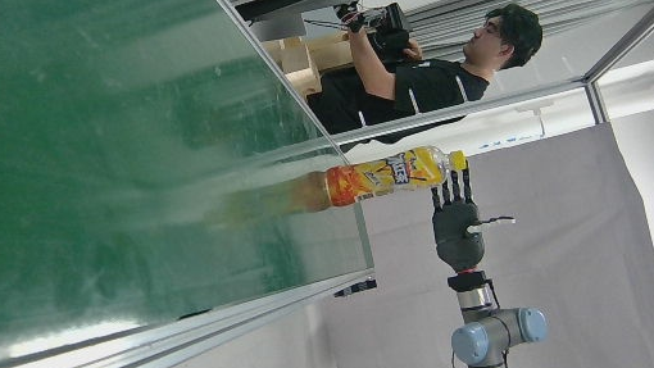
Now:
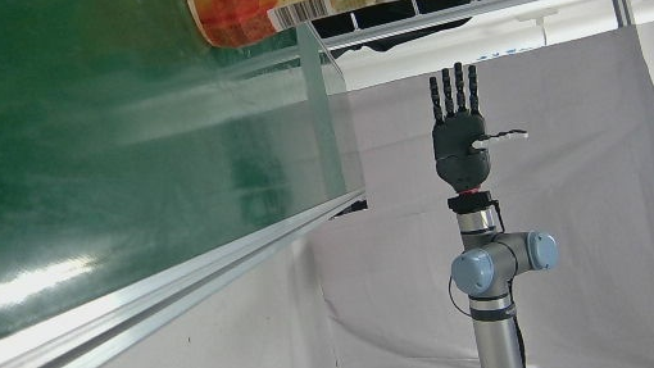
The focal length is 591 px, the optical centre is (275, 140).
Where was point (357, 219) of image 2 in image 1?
[368, 298]
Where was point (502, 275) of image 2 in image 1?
[496, 346]
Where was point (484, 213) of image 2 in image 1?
[480, 291]
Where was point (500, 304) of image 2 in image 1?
out of view
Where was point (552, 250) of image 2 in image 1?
[541, 324]
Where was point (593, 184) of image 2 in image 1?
[582, 265]
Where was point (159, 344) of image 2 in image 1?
out of view
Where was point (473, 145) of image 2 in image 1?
[468, 230]
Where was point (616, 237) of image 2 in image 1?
[606, 315]
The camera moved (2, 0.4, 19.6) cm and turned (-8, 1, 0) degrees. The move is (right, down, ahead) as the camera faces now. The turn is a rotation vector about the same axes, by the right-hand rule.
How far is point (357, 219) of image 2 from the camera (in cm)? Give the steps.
Same point in image 1: (368, 298)
Lens distortion: small
Without the rotation = (368, 298) rotated by (8, -1, 0) degrees = (355, 212)
Disparity in y = 212 - 219 = -7 px, too small to triangulate
Estimated depth ~ 160.4 cm
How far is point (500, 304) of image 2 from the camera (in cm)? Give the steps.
Same point in image 1: out of view, so can't triangulate
Estimated depth ~ 107.8 cm
